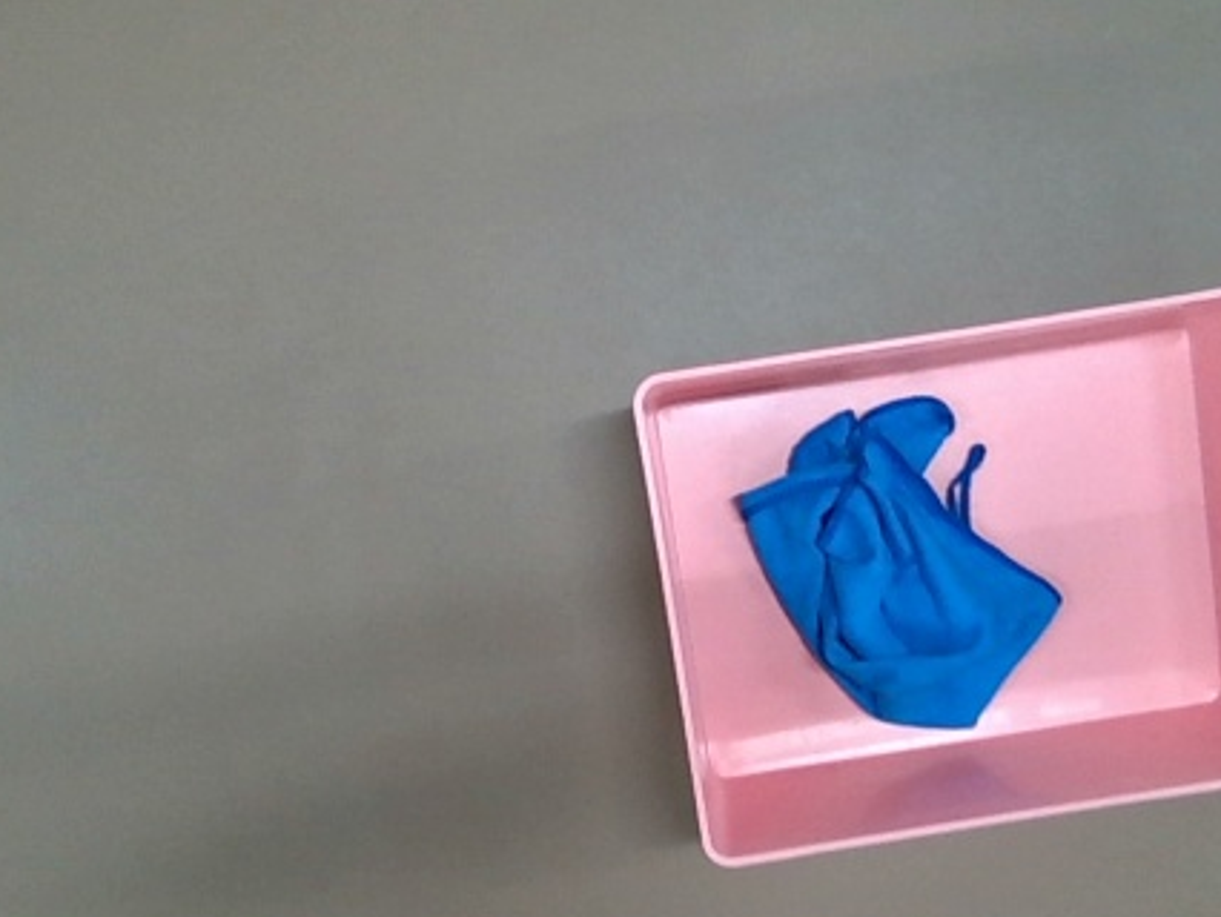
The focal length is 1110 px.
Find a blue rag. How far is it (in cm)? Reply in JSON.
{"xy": [915, 611], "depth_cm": 60.0}
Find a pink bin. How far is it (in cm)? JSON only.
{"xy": [1150, 477], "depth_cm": 62.2}
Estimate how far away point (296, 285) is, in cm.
60.4
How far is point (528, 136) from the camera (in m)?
0.596
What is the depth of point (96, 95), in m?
0.590
